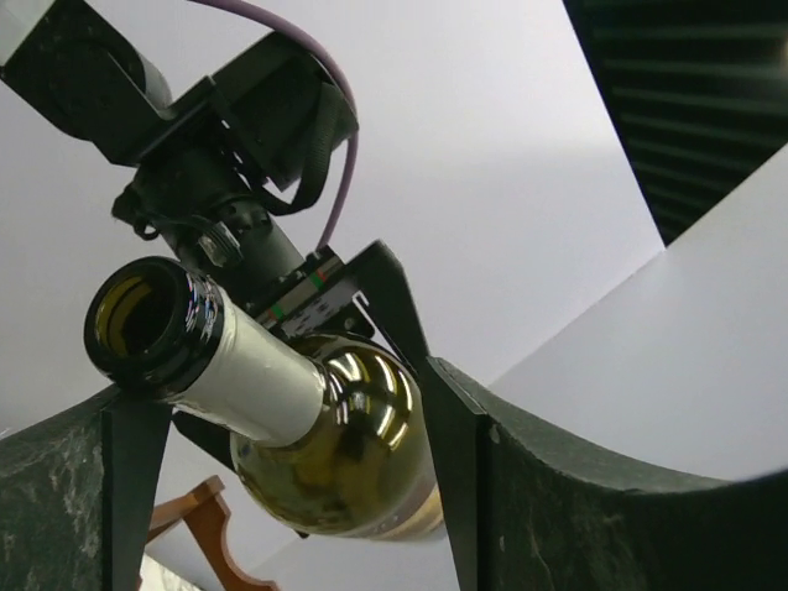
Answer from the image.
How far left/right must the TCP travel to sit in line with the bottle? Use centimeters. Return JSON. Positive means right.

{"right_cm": 0.4}

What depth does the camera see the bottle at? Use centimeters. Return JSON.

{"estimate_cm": 15.8}

